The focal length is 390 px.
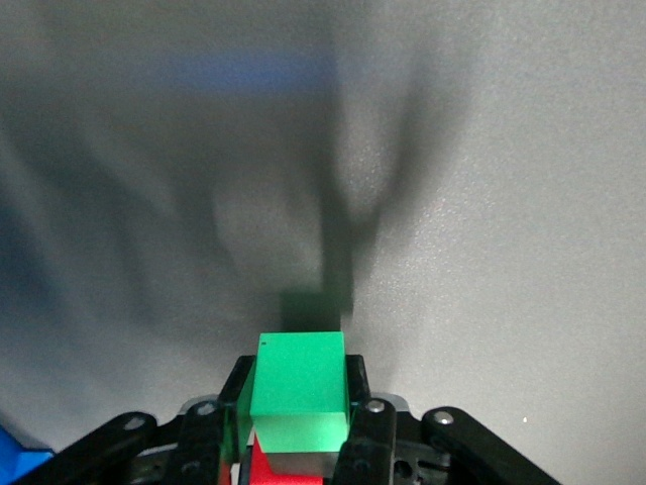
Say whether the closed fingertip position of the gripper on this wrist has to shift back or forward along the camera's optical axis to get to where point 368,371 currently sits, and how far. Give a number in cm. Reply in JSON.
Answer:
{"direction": "forward", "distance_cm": 2.6}

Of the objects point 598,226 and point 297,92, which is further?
point 598,226

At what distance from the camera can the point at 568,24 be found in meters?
0.100

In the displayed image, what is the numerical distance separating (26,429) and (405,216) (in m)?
0.266

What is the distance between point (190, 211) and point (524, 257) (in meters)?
0.124

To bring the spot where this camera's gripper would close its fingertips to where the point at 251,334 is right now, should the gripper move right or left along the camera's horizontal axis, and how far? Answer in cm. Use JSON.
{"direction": "left", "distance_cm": 2.4}

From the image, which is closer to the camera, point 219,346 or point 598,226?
point 598,226

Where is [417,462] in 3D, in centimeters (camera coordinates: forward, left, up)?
(10.6, -2.5, -5.9)

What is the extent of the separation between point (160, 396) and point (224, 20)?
190 millimetres

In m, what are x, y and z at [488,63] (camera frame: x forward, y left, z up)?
(0.106, -0.044, 0.050)

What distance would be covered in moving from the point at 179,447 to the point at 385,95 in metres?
0.107

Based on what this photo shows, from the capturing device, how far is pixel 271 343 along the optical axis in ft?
0.510

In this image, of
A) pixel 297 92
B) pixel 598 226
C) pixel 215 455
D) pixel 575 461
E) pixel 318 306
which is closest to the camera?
pixel 215 455

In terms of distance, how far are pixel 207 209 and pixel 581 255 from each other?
5.43 inches

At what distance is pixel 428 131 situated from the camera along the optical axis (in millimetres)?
118

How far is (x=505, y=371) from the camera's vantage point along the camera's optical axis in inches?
7.32

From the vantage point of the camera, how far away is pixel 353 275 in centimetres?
15.5

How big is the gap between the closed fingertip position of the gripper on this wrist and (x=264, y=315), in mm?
37

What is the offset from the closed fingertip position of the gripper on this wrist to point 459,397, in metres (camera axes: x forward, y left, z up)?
(0.036, -0.079, -0.015)

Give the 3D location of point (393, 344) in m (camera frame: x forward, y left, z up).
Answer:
(0.178, -0.030, -0.044)

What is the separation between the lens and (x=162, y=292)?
16.5 centimetres

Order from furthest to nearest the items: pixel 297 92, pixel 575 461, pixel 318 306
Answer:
pixel 575 461, pixel 318 306, pixel 297 92

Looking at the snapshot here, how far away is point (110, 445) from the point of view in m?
0.100

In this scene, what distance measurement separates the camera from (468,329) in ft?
0.558

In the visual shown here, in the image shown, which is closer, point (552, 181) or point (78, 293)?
point (552, 181)

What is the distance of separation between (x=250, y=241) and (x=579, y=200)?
0.115m

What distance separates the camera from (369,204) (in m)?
0.135
